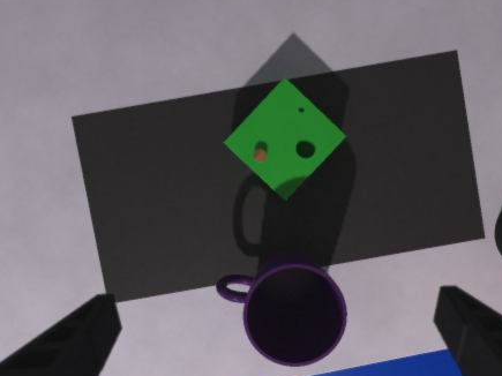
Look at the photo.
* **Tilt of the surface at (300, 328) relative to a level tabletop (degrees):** 86
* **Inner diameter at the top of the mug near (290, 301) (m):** 0.082
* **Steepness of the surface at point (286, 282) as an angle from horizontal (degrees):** 0
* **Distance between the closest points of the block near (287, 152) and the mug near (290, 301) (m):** 0.054
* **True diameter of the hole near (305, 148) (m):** 0.020
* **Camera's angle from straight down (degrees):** 3
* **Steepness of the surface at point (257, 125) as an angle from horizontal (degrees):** 0
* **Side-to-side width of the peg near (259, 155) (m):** 0.012
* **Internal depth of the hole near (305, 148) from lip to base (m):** 0.027
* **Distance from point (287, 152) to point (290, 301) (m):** 0.168
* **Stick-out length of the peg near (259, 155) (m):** 0.007
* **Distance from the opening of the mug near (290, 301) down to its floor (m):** 0.108
